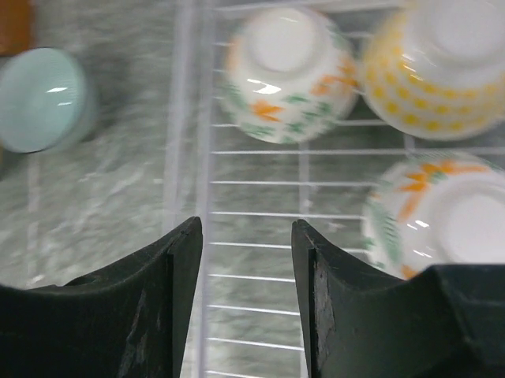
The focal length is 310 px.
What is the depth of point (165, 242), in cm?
10.7
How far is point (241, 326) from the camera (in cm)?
29.5
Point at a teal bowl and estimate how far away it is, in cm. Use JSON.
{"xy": [44, 88], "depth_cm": 34.3}
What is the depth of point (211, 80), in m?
0.339
